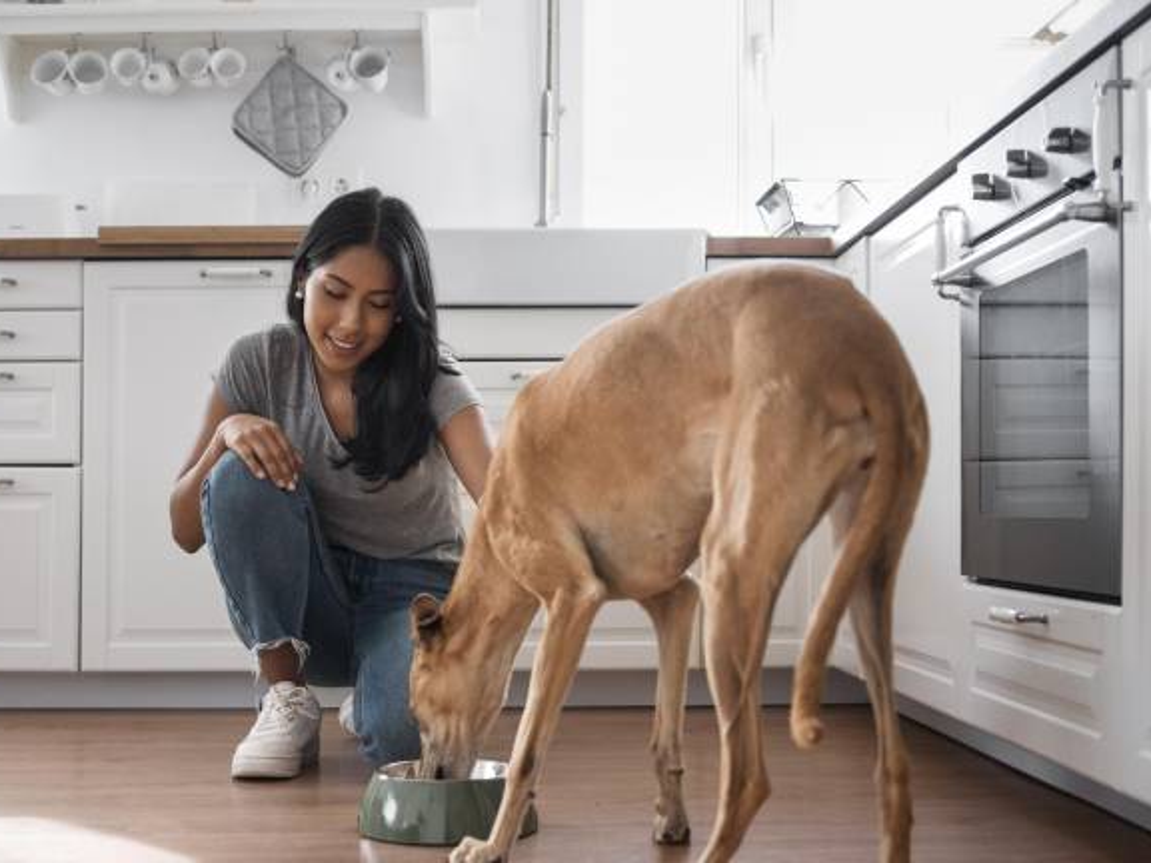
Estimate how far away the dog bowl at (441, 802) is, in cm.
162.6
